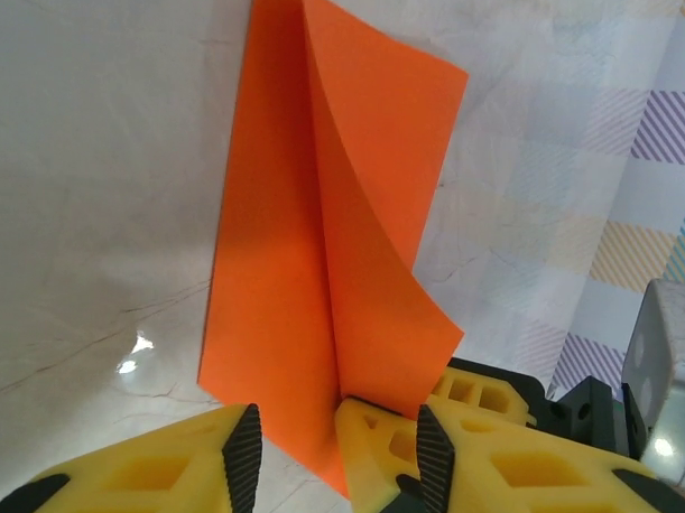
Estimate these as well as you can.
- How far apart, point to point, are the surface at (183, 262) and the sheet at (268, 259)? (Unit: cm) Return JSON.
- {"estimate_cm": 2.5}
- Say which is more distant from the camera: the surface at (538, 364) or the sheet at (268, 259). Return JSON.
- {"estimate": "surface at (538, 364)"}
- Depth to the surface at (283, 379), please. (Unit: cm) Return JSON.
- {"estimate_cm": 13.7}
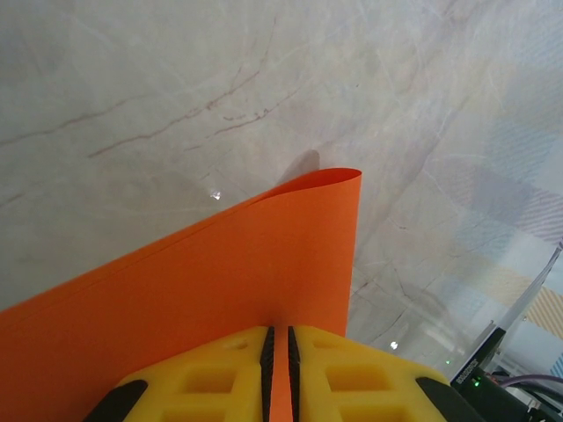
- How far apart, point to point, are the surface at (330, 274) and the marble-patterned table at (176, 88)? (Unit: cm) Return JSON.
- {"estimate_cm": 6.5}
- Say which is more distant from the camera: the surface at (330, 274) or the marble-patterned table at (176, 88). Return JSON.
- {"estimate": "surface at (330, 274)"}
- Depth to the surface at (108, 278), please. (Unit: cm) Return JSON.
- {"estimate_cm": 5.5}
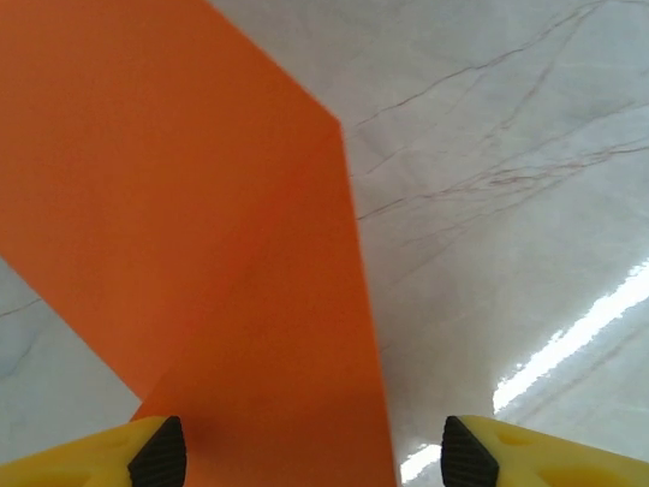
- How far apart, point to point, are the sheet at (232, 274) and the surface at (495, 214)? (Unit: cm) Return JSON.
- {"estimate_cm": 7.0}
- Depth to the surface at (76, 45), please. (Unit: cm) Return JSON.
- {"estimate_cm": 12.9}
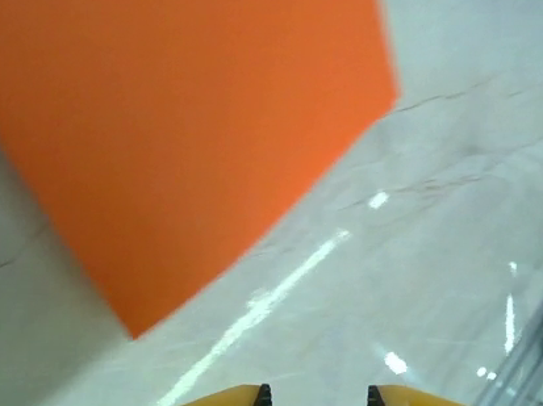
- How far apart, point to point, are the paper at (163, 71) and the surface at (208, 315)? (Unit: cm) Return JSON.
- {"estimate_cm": 5.4}
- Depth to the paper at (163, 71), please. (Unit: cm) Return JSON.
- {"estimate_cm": 9.6}
